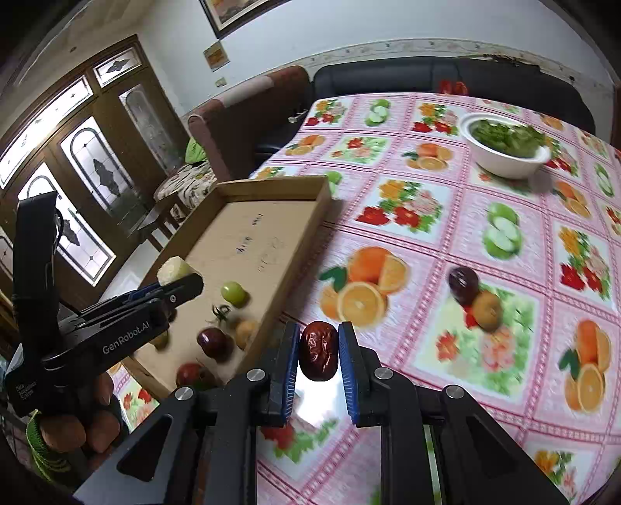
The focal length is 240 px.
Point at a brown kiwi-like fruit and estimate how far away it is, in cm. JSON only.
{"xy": [487, 311], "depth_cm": 14.3}
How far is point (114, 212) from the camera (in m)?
2.046
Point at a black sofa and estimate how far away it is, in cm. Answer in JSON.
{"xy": [387, 75], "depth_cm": 100.8}
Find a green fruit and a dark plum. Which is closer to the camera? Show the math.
Green fruit: pixel (233, 292), depth: about 22.7 cm
Dark plum: pixel (463, 285), depth: about 16.4 cm
Depths: 16.4 < 22.7
Answer: dark plum
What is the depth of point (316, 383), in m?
0.171
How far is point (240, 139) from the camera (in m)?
1.202
